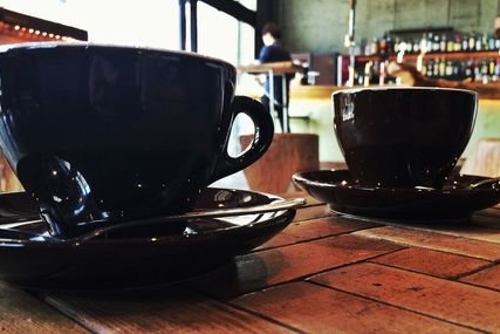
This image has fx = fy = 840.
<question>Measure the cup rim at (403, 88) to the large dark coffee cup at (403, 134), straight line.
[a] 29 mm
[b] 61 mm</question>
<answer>a</answer>
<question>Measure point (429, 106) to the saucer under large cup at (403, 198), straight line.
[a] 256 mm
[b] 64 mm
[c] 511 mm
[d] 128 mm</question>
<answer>b</answer>
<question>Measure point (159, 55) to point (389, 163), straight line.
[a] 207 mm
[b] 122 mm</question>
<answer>a</answer>
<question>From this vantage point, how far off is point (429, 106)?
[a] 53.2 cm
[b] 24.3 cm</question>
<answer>a</answer>
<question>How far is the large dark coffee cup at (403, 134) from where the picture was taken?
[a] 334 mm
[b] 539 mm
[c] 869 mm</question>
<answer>b</answer>
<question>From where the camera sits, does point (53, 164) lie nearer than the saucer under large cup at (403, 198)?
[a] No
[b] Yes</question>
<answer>b</answer>
